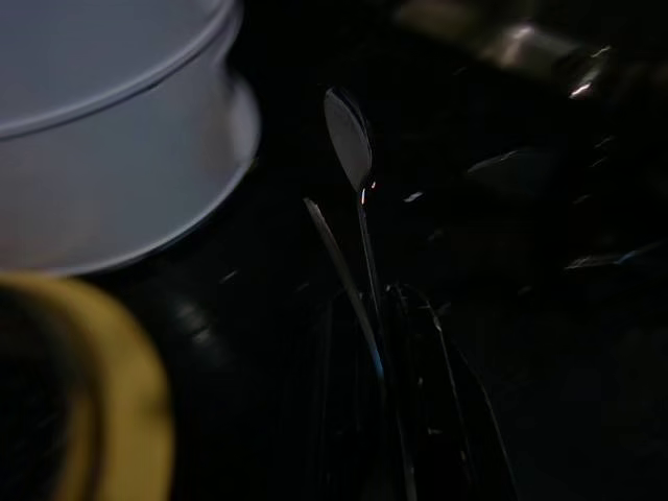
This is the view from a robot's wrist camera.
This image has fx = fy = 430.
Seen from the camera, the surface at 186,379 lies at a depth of 8.4 inches.
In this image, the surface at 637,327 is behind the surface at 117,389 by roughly 1.8 inches.
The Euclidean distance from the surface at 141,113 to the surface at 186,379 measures 5.1 inches.
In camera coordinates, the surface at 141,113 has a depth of 7.7 inches.
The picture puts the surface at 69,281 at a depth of 8.9 inches.
